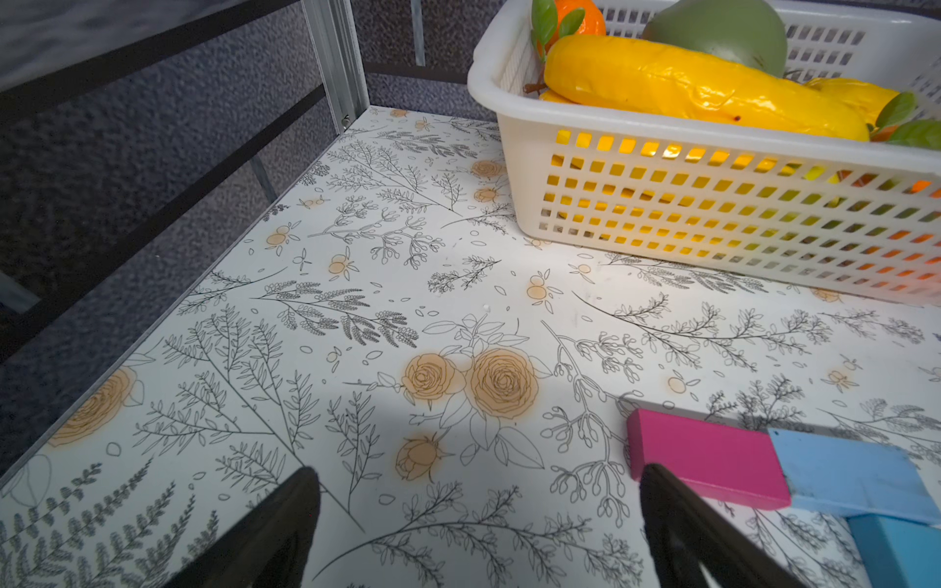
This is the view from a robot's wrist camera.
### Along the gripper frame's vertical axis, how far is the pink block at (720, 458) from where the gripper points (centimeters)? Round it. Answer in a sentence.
In gripper coordinates, the vertical correction needed to align with the pink block at (720, 458) is 4 cm down.

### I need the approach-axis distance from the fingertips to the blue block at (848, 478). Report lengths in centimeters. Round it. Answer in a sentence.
Moving straight along its axis, the tool tip reaches the level of the blue block at (848, 478) after 3 cm.

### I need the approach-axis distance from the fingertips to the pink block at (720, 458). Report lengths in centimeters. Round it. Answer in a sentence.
Moving straight along its axis, the tool tip reaches the level of the pink block at (720, 458) after 4 cm.

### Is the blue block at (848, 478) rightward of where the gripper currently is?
yes

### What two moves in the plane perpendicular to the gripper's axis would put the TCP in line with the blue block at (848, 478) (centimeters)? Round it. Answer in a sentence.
The alignment correction needed for the blue block at (848, 478) in the gripper's own frame is 16 cm right and 5 cm down.

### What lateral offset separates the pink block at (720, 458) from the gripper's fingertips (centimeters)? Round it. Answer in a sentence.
Seen from the wrist camera, the pink block at (720, 458) is offset from the fingertips by 11 cm right.

